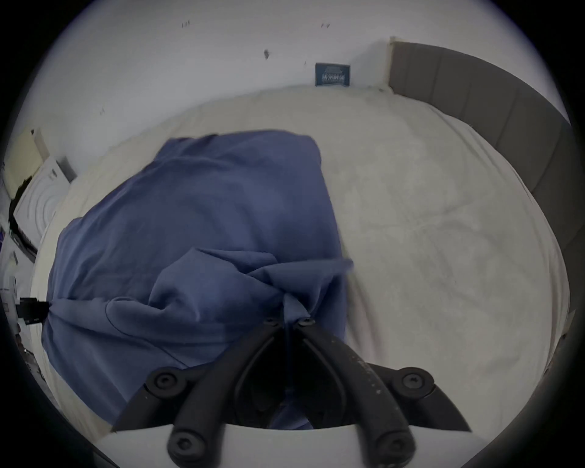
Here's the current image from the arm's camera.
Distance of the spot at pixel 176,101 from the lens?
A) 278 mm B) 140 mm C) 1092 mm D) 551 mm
D
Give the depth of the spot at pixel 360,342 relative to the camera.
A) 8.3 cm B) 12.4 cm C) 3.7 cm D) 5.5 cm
A
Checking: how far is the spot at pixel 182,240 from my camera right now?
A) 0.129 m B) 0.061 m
A
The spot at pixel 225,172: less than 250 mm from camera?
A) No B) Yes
B
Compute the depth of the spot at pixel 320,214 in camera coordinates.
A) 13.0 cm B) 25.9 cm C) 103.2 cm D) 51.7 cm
A
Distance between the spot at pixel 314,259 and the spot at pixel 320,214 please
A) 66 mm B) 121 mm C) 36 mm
C
